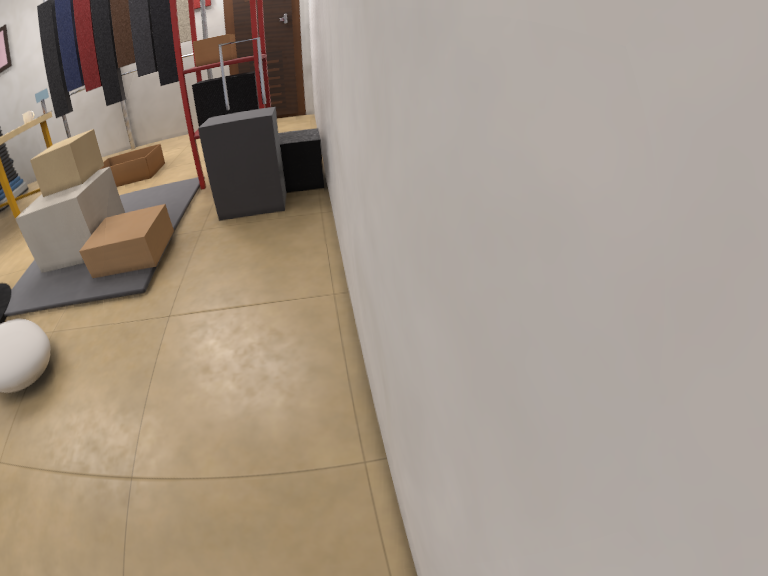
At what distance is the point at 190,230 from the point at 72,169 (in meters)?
0.73

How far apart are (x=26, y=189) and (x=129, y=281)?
342.6cm

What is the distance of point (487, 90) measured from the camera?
134 millimetres

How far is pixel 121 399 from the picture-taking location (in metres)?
0.82

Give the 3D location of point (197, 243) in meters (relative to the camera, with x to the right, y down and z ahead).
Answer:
(-0.845, -0.202, 1.462)

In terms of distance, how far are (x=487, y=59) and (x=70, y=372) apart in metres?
1.40

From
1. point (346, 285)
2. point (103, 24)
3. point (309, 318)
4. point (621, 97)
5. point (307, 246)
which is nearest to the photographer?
point (621, 97)

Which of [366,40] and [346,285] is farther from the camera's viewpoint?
[346,285]

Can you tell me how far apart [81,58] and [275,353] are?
3.30m

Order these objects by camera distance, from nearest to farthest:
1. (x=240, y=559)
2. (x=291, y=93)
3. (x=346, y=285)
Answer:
1. (x=240, y=559)
2. (x=346, y=285)
3. (x=291, y=93)

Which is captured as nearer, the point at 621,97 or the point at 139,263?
the point at 621,97

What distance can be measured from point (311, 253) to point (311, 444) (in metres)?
0.80

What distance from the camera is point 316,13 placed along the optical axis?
1.41 m

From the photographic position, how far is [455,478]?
0.25 metres

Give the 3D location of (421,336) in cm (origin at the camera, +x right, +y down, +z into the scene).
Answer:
(3.3, 4.3, 31.1)

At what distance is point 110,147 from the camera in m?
3.02

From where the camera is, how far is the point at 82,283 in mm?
1202

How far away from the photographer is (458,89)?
0.528 ft

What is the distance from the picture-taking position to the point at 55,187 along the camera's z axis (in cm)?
121.0

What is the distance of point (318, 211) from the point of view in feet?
5.44

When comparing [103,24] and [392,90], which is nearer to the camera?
[392,90]

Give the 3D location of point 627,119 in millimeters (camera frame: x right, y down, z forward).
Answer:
(61, -42, 68)

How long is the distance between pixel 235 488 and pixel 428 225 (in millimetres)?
748
